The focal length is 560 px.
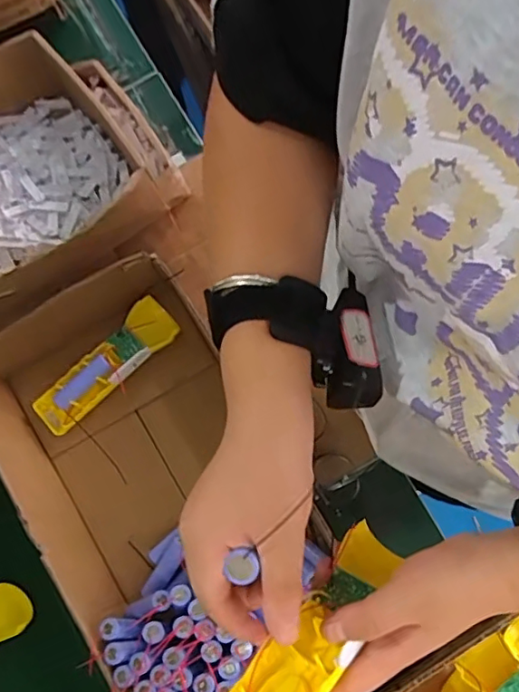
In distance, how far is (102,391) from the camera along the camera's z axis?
584 millimetres

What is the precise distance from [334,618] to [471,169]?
0.213 metres

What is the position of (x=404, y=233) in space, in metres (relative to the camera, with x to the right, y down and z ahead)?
(0.062, -0.046, 0.241)

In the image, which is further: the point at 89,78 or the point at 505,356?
the point at 89,78

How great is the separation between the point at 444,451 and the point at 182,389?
0.971ft

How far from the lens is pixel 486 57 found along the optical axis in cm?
18.6

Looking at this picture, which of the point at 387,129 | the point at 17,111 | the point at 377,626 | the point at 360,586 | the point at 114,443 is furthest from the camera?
the point at 17,111

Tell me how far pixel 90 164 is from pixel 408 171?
18.59 inches

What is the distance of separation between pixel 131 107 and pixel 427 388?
506 mm

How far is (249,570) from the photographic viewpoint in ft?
0.839

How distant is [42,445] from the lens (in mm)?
594

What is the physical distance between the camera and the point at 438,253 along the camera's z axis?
23.1 cm

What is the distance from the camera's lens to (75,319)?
1.927 feet

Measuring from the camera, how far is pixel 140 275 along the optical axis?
22.81 inches

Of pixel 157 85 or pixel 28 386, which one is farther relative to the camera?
pixel 157 85

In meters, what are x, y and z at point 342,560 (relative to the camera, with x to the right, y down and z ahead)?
(0.051, 0.131, 0.318)

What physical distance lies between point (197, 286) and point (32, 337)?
17.0cm

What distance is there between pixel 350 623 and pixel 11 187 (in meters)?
0.543

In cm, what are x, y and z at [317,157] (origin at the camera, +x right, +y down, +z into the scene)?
(3.5, -10.2, 33.5)

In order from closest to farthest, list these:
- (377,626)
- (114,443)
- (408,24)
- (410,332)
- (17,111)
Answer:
(408,24) < (377,626) < (410,332) < (114,443) < (17,111)

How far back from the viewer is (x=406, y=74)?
0.210m

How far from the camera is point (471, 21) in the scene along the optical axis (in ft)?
0.618

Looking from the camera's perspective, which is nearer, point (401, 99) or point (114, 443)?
point (401, 99)
